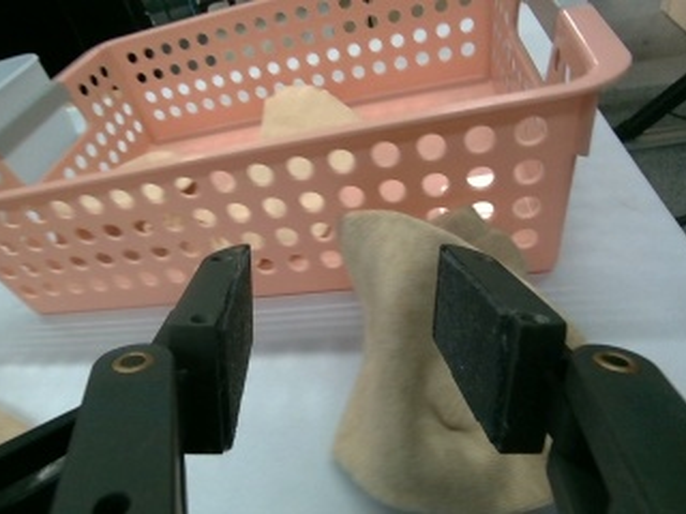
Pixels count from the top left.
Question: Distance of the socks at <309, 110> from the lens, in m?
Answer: around 0.306 meters

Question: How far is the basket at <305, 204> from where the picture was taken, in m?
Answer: around 0.175 meters

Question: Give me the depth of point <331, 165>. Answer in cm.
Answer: around 16.2 centimeters

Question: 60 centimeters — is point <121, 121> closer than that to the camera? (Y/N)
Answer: Y

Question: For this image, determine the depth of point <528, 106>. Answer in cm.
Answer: around 14.2 centimeters

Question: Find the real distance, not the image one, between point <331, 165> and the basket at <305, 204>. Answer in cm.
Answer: around 2.1 centimeters

